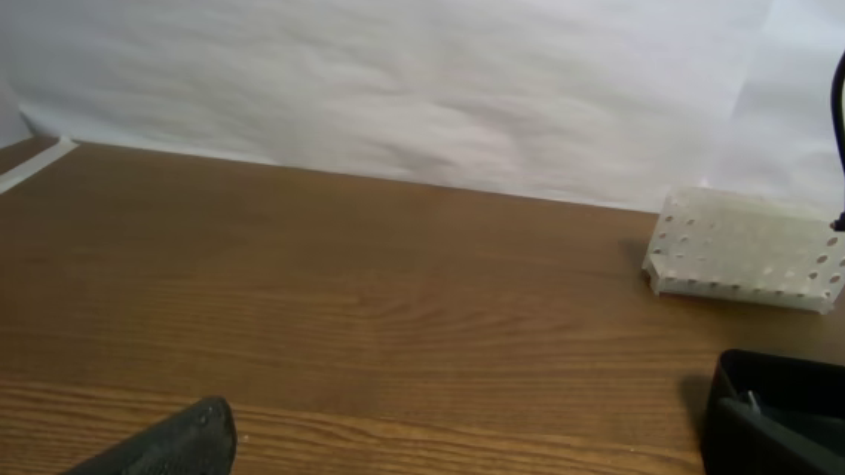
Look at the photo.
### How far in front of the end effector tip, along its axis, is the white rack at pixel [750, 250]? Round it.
The white rack at pixel [750, 250] is 14 in ahead.

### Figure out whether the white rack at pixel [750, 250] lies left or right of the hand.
Confirmed: right.

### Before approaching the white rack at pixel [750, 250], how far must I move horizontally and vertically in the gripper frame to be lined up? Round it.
To center the white rack at pixel [750, 250] on the tool axis, the gripper moves 10 in to the right and 5 in down.

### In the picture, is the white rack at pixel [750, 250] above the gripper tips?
Yes.

